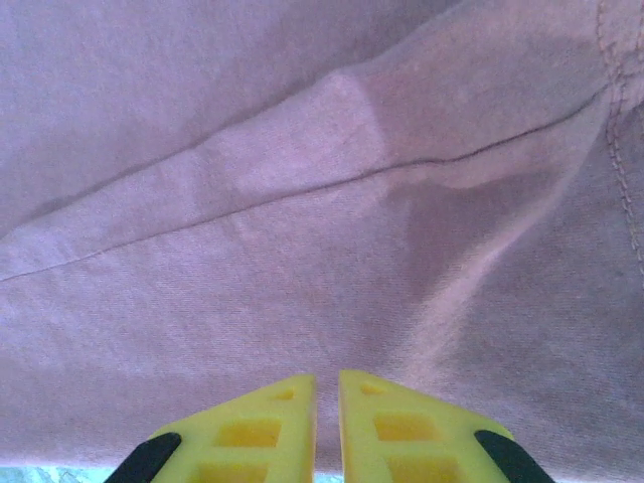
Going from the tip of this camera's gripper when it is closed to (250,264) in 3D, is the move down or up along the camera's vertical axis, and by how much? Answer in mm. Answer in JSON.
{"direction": "up", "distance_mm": 29}

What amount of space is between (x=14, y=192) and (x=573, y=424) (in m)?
0.197

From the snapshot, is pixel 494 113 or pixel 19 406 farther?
pixel 19 406

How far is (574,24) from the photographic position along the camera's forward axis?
0.083 metres

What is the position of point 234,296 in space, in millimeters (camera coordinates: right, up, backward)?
(-27, -17, -121)

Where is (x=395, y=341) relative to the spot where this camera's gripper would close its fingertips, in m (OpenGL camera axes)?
(0.019, 0.008, -0.015)

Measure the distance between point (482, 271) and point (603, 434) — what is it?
0.156 feet

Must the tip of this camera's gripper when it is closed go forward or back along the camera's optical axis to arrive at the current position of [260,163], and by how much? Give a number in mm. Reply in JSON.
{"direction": "forward", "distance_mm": 19}

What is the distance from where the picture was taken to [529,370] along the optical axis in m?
0.099

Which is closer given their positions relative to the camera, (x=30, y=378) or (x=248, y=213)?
(x=248, y=213)

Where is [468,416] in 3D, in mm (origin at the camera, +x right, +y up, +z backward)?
(25, -31, -68)

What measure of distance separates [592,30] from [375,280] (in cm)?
7.4

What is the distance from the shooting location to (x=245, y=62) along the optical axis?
111 mm

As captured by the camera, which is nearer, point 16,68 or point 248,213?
point 248,213

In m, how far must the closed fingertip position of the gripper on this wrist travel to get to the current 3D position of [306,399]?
0.018

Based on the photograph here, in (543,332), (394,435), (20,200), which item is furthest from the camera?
(20,200)

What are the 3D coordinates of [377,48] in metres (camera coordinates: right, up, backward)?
(0.014, 0.049, -0.098)

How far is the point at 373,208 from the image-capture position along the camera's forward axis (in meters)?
0.105

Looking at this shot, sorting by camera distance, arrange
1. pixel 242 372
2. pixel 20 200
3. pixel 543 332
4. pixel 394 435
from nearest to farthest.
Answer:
pixel 394 435 → pixel 543 332 → pixel 242 372 → pixel 20 200

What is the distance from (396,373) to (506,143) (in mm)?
66

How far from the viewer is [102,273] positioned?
13.9 centimetres

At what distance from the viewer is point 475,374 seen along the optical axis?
0.337 ft

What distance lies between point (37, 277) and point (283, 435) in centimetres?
13.4

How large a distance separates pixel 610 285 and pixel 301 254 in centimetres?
7.6

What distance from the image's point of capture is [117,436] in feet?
0.479

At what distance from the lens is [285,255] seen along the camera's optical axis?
11.3 cm

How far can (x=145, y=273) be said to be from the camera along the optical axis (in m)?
0.133
